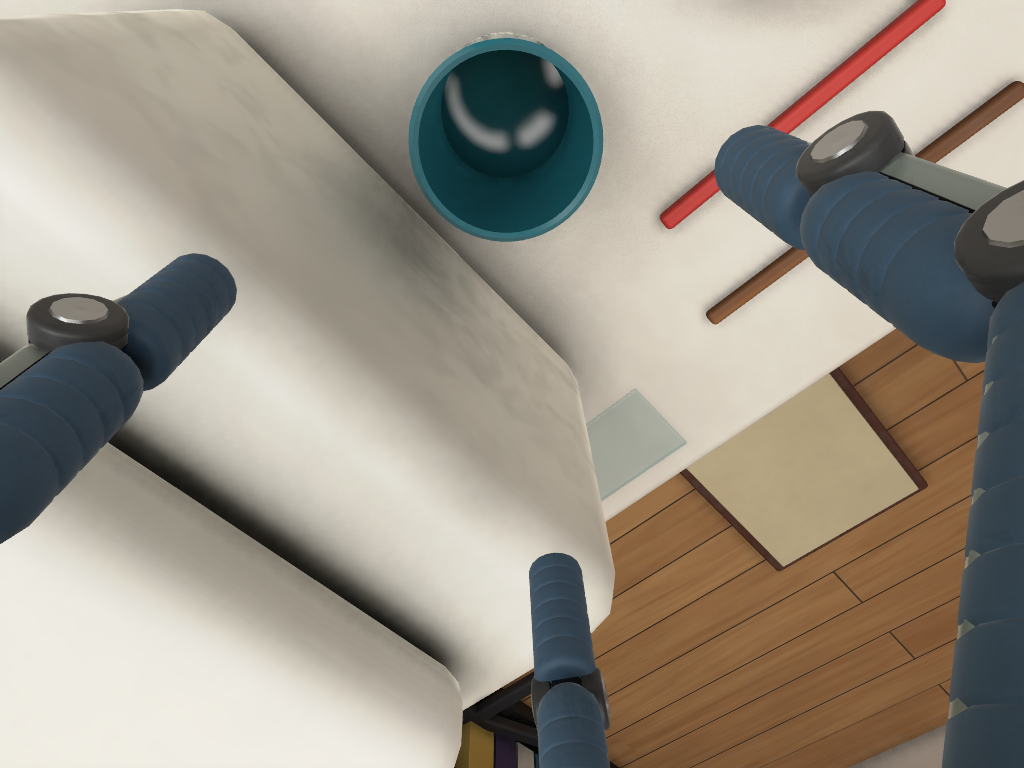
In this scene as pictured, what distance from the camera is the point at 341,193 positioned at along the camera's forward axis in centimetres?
29.6

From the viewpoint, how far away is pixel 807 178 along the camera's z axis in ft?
0.339

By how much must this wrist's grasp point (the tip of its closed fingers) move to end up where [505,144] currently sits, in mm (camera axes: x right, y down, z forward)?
(-1, -125, 198)

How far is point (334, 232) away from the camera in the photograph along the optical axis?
265 mm

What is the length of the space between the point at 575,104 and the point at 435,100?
0.219 feet

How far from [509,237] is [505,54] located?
11.6cm

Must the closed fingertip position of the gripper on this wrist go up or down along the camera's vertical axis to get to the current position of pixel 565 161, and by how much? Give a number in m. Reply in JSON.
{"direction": "up", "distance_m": 0.106}

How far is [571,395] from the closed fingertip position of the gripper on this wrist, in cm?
21.4

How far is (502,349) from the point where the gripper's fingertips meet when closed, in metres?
0.168

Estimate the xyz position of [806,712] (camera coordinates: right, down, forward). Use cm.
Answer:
(79.5, 88.7, 180.7)

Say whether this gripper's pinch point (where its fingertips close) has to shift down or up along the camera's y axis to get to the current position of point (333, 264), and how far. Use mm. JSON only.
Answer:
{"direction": "up", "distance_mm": 39}

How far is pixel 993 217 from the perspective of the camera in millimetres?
69

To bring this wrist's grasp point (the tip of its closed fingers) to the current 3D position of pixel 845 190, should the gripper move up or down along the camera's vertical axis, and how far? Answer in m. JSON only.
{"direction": "up", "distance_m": 0.022}

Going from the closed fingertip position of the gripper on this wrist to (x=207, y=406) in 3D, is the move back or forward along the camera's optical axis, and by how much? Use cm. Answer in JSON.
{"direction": "forward", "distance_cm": 4.0}

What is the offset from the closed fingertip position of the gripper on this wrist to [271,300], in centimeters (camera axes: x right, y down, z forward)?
(-7.1, -2.0, 3.8)

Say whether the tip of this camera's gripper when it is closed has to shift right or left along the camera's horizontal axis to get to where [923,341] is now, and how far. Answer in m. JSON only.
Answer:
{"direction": "right", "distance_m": 0.050}

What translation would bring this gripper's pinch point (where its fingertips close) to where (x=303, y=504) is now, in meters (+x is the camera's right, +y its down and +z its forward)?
(-0.068, 0.046, 0.060)

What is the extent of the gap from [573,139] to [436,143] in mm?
68

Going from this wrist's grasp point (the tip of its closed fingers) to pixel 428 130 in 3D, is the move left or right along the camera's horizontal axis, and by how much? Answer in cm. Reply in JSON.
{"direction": "left", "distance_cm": 3.6}

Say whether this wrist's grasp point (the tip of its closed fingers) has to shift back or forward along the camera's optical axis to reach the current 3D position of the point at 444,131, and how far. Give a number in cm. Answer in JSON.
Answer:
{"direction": "forward", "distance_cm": 19.4}
